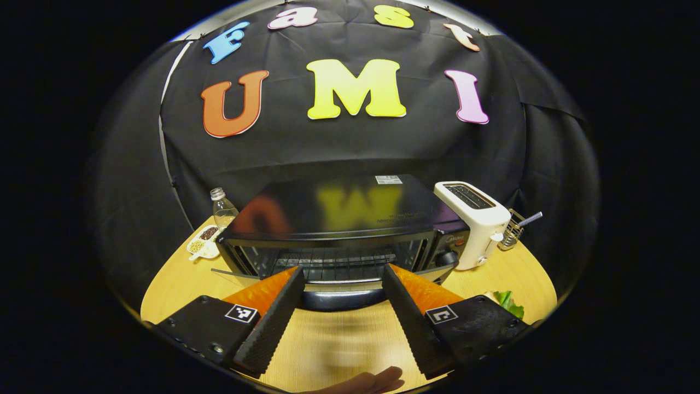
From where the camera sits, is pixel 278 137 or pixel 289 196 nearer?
pixel 289 196

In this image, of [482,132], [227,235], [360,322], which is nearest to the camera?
[227,235]

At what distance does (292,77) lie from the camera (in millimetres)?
442

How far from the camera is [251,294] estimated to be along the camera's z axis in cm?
8.8

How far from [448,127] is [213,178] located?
93.8 cm

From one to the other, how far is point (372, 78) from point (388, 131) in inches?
9.05

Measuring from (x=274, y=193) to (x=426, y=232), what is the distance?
0.25 m

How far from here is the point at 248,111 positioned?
47.6 centimetres

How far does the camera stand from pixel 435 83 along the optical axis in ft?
1.42

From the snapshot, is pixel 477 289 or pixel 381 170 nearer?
pixel 477 289

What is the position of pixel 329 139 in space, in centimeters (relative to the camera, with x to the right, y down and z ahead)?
(-6.1, -23.0, 54.9)

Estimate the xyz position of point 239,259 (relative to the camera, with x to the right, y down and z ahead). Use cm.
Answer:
(-14.9, 9.2, 19.6)

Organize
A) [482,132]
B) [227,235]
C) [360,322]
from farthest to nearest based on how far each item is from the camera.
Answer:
[482,132] → [360,322] → [227,235]

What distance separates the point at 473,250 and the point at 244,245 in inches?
15.06

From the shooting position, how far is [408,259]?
0.25 meters

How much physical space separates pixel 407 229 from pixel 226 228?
0.23 meters

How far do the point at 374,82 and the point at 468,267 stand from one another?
0.67 metres

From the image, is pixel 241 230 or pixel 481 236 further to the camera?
pixel 481 236

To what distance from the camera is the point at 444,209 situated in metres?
0.22

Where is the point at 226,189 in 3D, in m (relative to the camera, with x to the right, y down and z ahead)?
(-0.495, -0.051, 0.590)

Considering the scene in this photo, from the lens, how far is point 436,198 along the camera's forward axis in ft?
0.81

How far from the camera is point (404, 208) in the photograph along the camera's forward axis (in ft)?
0.74

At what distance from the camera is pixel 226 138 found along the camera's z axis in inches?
19.83
